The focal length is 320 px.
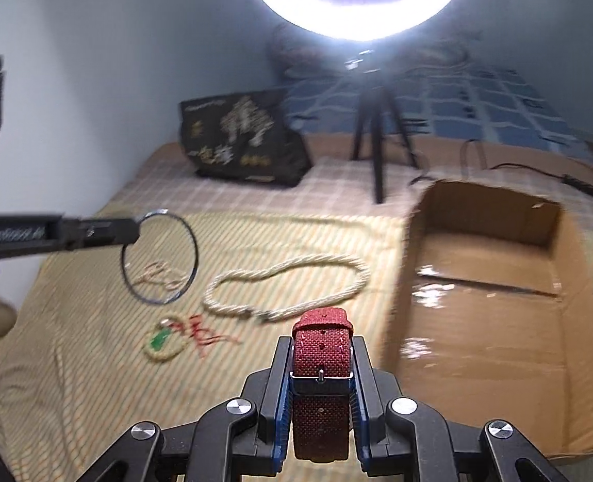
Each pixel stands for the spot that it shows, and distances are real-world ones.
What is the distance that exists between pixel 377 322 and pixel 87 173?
1.981 ft

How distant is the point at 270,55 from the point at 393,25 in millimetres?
927

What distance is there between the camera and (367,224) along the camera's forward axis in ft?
1.184

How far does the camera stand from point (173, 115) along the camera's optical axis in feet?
2.407

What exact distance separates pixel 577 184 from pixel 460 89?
598mm

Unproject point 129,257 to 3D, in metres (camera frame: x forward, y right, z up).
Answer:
(0.417, -0.243, -0.020)

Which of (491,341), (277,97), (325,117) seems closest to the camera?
(491,341)

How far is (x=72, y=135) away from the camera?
48.5 centimetres

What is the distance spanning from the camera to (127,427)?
9.09 inches

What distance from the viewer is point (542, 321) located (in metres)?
0.218

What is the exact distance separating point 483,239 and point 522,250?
4.7cm

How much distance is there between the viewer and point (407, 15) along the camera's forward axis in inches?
11.15

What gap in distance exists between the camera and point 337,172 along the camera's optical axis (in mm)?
482

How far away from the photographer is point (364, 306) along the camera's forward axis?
0.283 metres

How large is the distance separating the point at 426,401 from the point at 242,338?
172mm

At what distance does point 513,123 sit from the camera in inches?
23.15

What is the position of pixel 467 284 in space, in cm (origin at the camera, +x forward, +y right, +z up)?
(26.9, 16.3, -3.9)

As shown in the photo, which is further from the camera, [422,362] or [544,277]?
[544,277]

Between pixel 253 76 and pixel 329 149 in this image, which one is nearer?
pixel 329 149

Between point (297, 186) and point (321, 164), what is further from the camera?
point (321, 164)

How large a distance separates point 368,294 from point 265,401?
230mm

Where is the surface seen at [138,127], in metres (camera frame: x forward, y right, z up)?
(0.640, -0.369, 0.267)

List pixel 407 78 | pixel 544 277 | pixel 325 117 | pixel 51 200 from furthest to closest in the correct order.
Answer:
1. pixel 407 78
2. pixel 325 117
3. pixel 51 200
4. pixel 544 277
